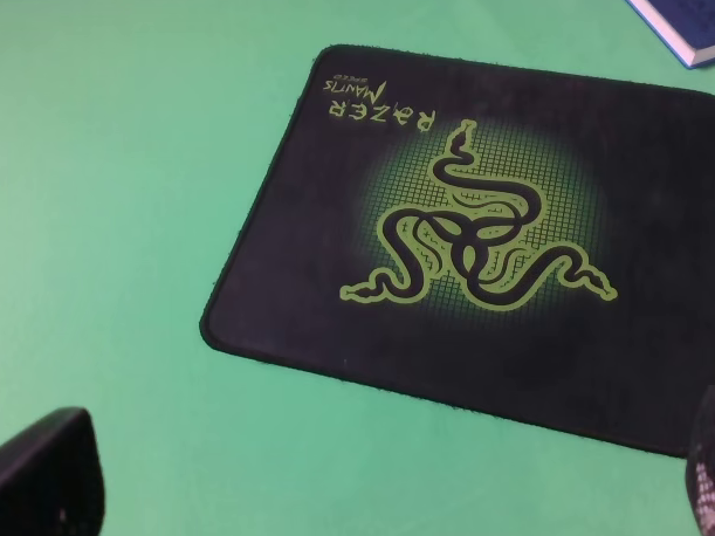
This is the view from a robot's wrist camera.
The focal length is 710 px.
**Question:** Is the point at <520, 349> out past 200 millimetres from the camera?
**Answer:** Yes

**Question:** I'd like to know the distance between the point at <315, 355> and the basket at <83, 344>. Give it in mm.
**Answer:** Not in view

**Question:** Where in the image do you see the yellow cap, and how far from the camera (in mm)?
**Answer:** Yellow cap not found

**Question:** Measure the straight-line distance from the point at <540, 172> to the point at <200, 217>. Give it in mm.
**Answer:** Roughly 212 millimetres

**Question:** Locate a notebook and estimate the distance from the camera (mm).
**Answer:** <692, 15>, 496 millimetres

